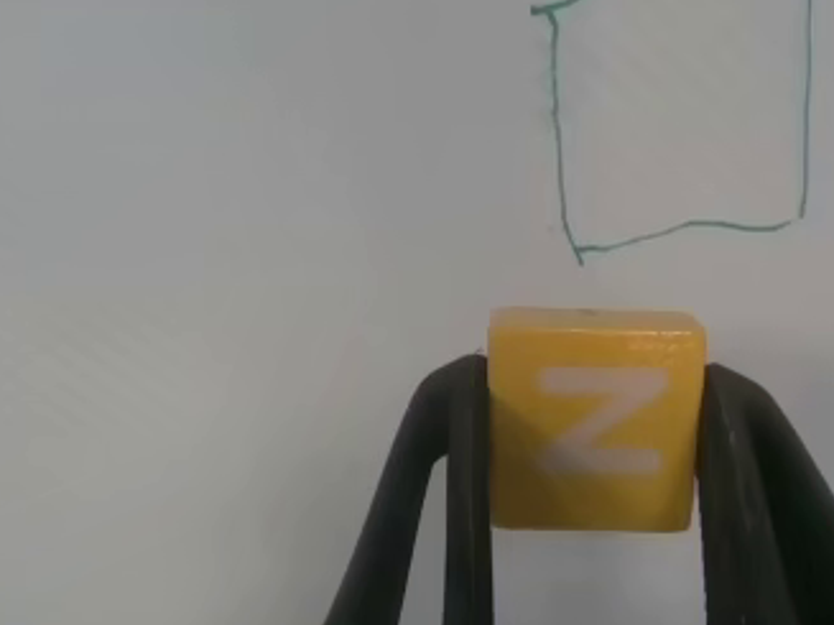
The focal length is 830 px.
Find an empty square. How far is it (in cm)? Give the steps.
Position in the image: (682, 100)
Opposite edges: (551, 119), (809, 85)
Size in pixels = sqrt((809 - 551)^2 + (119 - 85)^2) = 260 px
Actual size: about 4.9 cm
Distance = focal length * actual size / size in pixels = 830 * 4.9 / 260 = 15.6 cm
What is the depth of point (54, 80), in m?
0.150
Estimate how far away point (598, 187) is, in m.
0.161
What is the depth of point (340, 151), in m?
0.157
